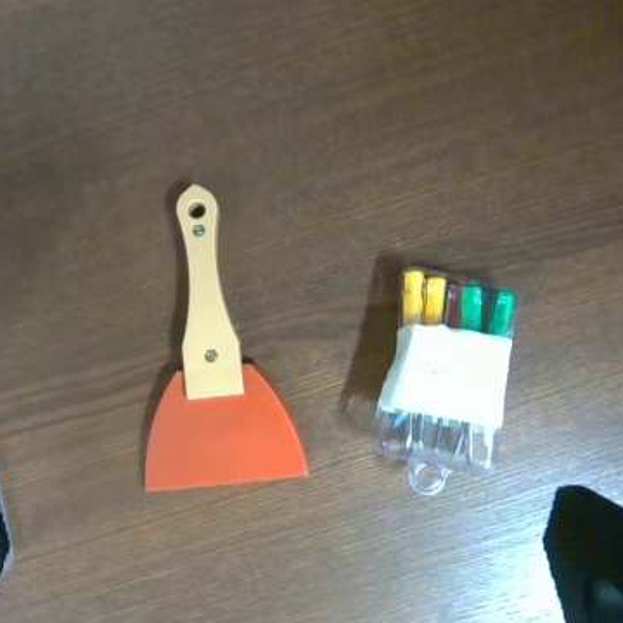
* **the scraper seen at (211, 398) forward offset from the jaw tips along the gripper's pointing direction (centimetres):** 21.0
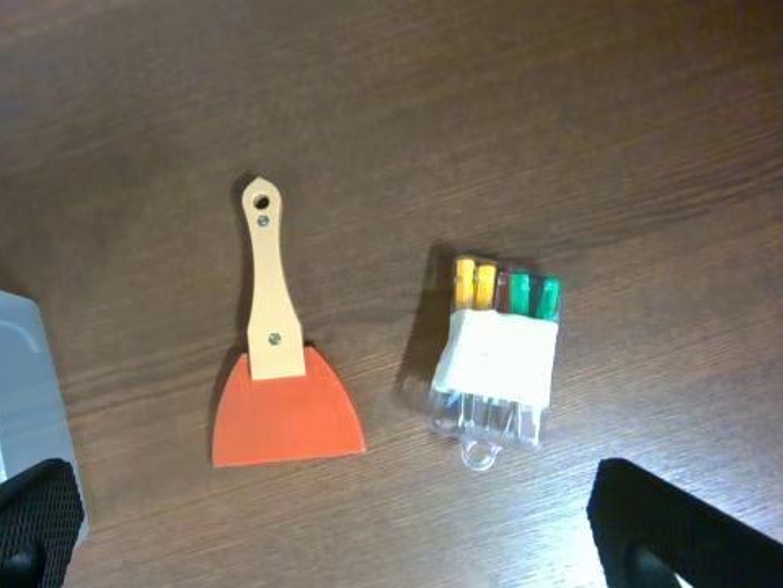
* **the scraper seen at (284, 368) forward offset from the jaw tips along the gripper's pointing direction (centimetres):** 21.1
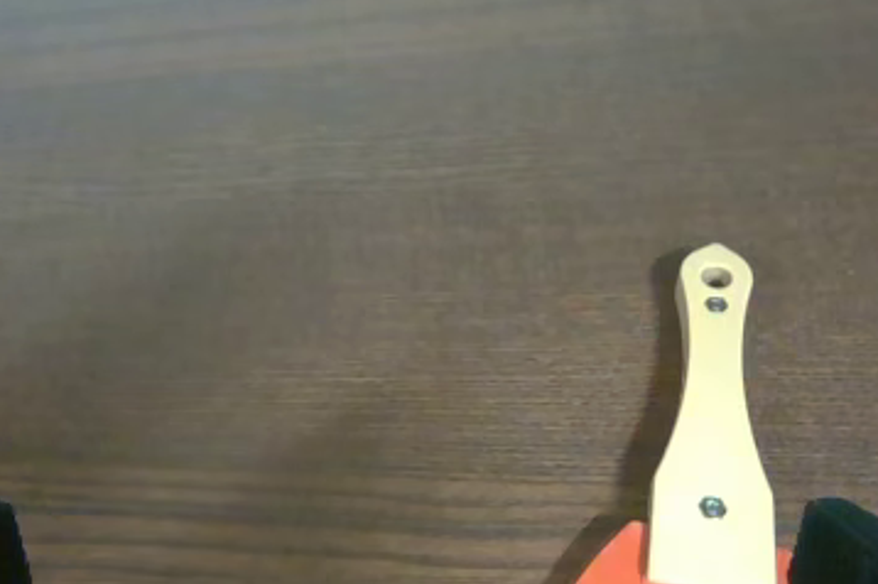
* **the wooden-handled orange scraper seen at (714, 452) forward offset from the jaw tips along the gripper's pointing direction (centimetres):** 12.5
